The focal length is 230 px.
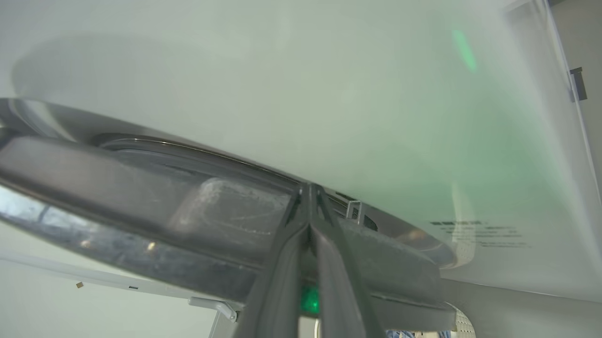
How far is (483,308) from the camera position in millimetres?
376
